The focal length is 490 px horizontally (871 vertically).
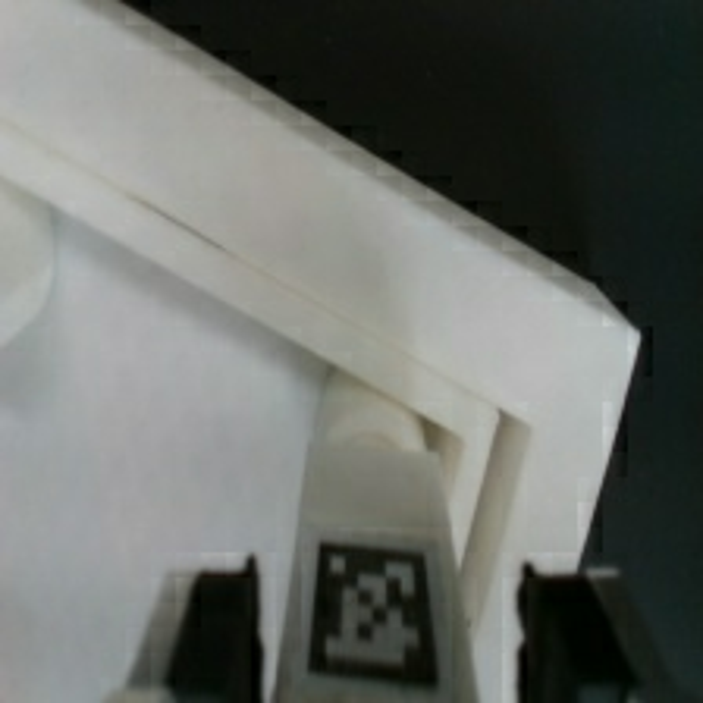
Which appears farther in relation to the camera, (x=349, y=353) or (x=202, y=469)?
(x=202, y=469)

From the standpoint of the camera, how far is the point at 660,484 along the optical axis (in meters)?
0.155

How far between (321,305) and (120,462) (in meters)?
0.078

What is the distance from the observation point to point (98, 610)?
0.164 m

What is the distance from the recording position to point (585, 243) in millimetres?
142

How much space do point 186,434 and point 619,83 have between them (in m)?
0.136

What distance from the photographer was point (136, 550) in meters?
0.159

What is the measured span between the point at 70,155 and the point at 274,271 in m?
0.049

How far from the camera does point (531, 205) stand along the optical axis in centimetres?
14.1

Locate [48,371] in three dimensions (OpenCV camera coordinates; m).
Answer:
(-0.092, 0.004, 0.149)

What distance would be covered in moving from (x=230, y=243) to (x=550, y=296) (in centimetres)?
7.5

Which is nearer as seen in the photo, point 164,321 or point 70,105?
point 70,105

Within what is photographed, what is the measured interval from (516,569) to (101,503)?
0.125 m

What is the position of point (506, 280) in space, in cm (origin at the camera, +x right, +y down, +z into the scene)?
(3.5, -0.9, 11.6)

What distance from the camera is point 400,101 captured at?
0.449 ft

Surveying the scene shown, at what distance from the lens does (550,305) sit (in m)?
0.118

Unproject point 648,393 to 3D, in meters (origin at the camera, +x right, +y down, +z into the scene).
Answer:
(0.088, 0.008, 0.150)

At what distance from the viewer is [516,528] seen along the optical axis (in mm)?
128

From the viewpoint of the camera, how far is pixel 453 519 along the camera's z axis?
128 millimetres

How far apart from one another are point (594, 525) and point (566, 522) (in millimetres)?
36

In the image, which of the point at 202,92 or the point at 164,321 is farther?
the point at 164,321
